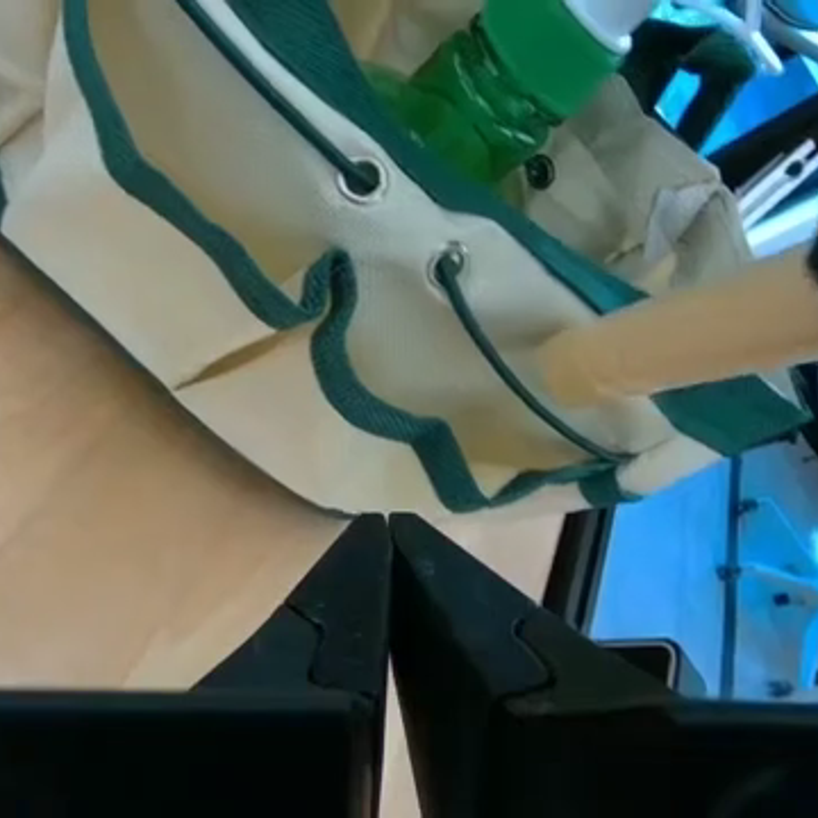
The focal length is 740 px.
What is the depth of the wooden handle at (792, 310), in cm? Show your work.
Real span ≈ 1.5 cm
Edge pixels: (781, 254), (803, 361)
Span in pixels = √((803 − 781)² + (361 − 254)²) = 109 px
Depth = focal length × real span ÷ span in pixels = 740 × 1.5 ÷ 109 = 10.2 cm
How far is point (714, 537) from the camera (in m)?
2.42
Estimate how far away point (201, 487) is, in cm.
22.8
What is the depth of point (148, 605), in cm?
20.4
